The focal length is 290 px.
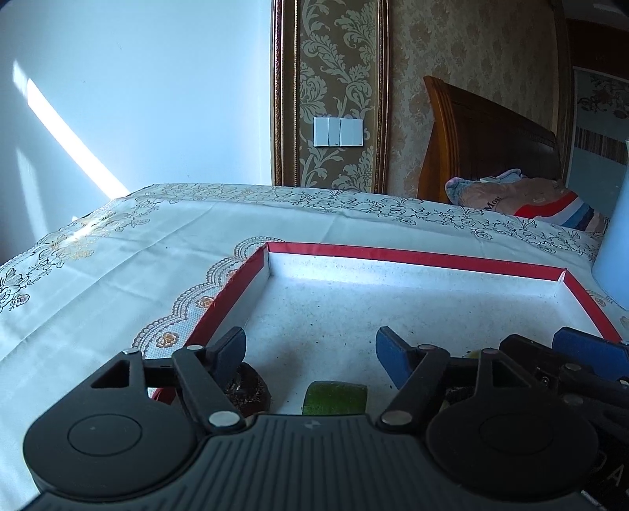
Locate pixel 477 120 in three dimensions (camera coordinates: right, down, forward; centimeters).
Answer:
(74.1, -62.4, 104.5)

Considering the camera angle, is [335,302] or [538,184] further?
[538,184]

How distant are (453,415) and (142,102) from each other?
868 mm

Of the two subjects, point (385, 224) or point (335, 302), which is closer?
point (335, 302)

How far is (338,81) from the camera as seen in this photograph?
763mm

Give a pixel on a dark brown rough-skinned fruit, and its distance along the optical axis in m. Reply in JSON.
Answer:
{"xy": [252, 390], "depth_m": 0.140}

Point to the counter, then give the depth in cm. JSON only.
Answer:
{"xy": [118, 252], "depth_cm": 32.2}

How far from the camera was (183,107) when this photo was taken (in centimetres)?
66.3

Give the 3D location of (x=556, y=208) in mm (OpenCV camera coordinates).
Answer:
(1149, -249, 1001)

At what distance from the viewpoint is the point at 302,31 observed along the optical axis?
642 millimetres

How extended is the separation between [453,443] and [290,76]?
0.846 m

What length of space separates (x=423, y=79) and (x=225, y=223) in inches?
40.59

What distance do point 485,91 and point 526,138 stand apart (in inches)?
19.21

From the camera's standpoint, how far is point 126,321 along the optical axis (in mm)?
213

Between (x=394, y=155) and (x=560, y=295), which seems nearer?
(x=560, y=295)

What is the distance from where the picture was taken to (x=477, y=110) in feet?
3.422

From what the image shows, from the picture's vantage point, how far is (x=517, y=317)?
0.215 metres

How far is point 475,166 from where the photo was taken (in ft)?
3.517

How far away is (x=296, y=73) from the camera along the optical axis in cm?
69.7
